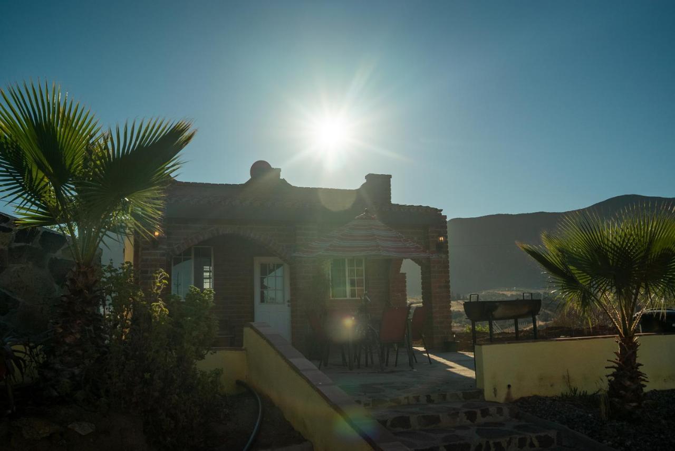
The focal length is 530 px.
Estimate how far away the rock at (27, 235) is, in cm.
562.5
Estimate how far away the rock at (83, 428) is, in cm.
421.1
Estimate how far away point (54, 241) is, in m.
5.867
